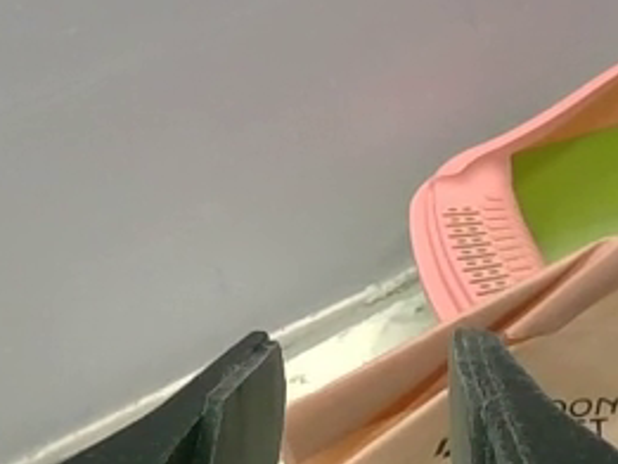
how far between the surface at (x=188, y=55) and the surface at (x=586, y=62)
In cm, please. Tell me briefly. The distance is about 34.1 centimetres.
Pick the nearer of the surface at (x=410, y=100) and the surface at (x=169, y=55). Tell me briefly. The surface at (x=169, y=55) sits closer.
Estimate depth: the surface at (x=337, y=394). In cm, please. Tell me briefly. About 23.8 centimetres from the camera.
Give me the depth of the surface at (x=420, y=88). In cm, please. Tell me briefly. I'd estimate 68.9 centimetres.
